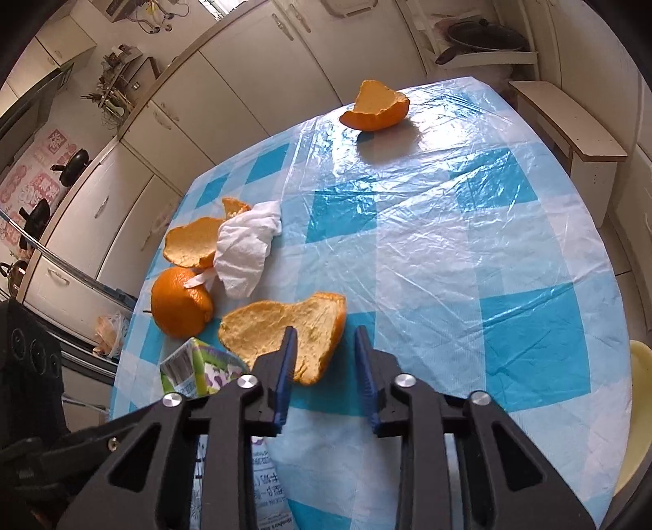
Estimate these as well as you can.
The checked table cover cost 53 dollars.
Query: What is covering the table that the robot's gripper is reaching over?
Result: A blue and white checked tablecloth
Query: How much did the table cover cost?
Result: The table cover cost 53 dollars.
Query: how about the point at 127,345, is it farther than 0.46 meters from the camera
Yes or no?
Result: no
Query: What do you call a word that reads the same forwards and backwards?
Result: A palindrome
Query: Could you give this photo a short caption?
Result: Messy kitchen table awaiting cleanup
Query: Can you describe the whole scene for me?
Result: A black two-jawed gripper reaches over a kitchen table with a shiny blue and white checked cover. Pieces of orange peel, a crumpled white tissue and some crumpled packaging lie on it. Pale cabinets, pans and a countertop are visible around the table.
